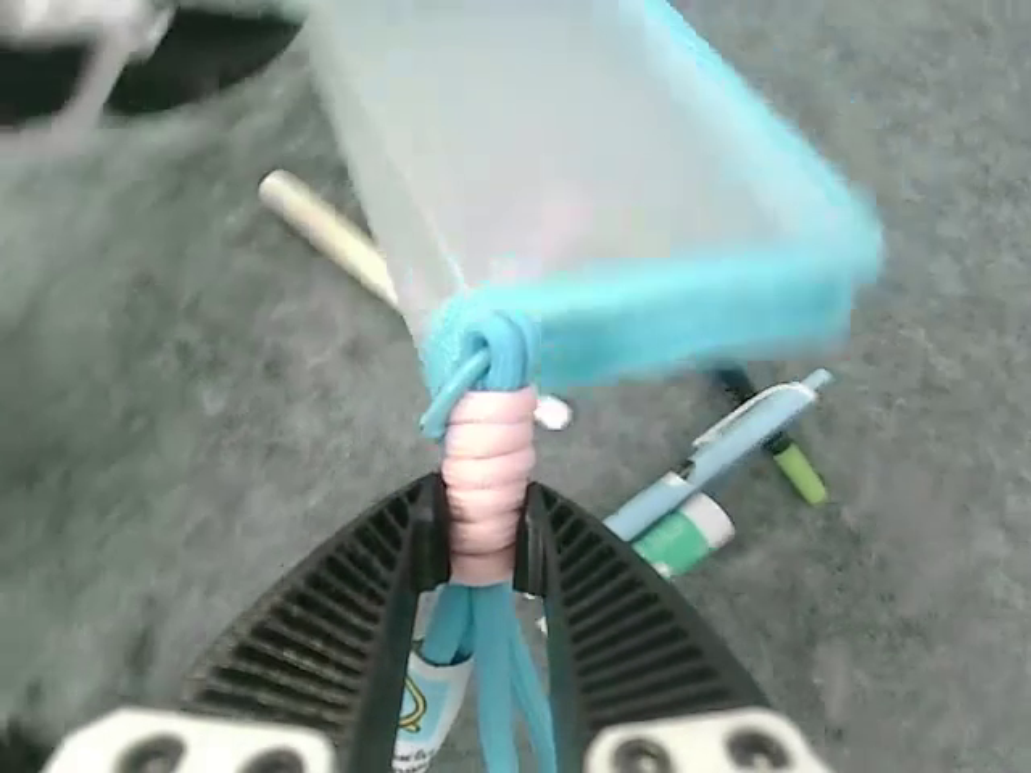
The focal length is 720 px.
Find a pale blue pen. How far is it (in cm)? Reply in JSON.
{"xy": [743, 430], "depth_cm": 28.4}
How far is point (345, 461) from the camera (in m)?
0.27
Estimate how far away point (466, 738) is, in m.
0.27
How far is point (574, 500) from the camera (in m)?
0.28
